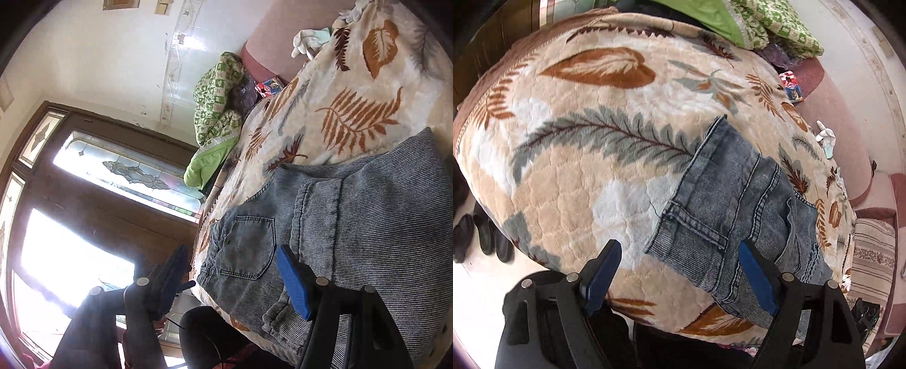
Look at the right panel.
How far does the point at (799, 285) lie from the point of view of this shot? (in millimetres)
60 millimetres or so.
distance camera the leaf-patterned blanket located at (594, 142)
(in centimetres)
Its depth is about 15.8 centimetres.
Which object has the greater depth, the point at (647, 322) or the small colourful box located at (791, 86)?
The small colourful box located at (791, 86) is further away.
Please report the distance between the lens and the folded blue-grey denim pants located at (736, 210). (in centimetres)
I'd say 16.8 centimetres.
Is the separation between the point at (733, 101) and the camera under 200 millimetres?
No
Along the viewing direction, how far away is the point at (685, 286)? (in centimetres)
Roughly 17.2 centimetres.
